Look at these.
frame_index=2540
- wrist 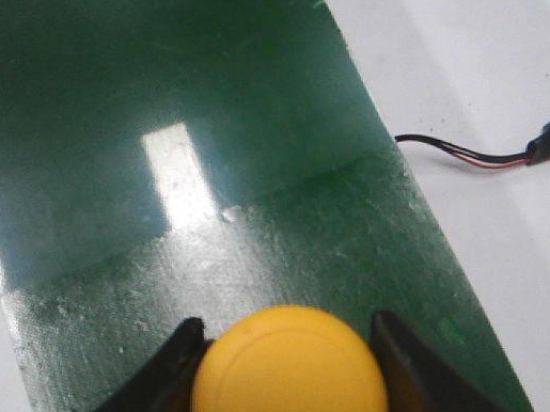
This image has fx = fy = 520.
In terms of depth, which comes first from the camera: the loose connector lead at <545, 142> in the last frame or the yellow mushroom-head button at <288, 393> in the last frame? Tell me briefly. Closer: the yellow mushroom-head button
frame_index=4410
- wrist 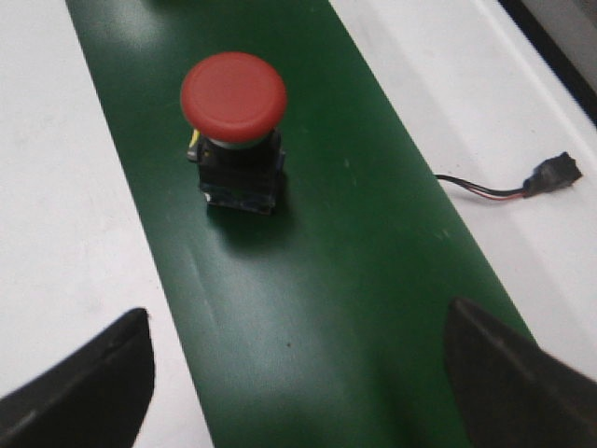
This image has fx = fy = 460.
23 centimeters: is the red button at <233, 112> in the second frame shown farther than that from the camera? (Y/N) N.
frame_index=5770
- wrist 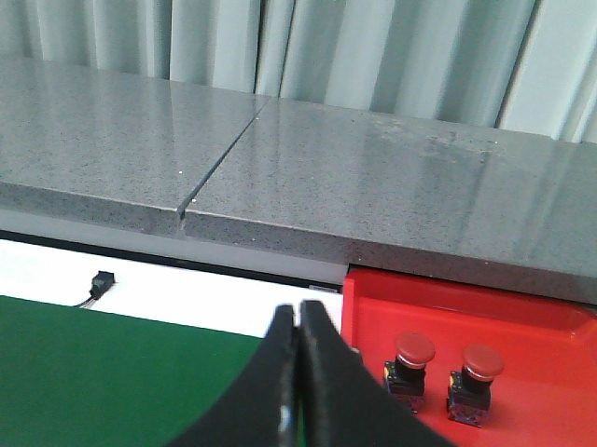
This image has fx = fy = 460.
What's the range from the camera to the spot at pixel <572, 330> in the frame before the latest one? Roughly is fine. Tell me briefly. Maybe 28 centimeters.
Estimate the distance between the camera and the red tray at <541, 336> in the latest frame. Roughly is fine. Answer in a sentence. That's 59 centimeters.
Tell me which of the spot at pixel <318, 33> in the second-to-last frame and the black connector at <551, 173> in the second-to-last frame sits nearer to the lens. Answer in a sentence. It's the spot at pixel <318, 33> in the second-to-last frame.
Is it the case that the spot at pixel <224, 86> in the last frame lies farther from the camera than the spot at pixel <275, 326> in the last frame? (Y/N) Y.
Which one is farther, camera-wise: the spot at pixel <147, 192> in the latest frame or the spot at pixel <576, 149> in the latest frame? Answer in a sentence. It would be the spot at pixel <576, 149> in the latest frame.
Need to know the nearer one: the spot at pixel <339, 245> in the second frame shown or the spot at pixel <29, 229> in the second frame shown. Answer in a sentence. The spot at pixel <339, 245> in the second frame shown is closer.
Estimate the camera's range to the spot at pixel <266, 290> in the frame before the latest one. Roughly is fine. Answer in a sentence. Its depth is about 21 centimeters.
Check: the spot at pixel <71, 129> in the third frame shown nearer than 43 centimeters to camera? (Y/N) N.
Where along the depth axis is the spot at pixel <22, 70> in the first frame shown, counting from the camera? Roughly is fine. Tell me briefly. Estimated at 19 centimeters.
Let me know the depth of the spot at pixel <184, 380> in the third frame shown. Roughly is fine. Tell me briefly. About 38 centimeters.
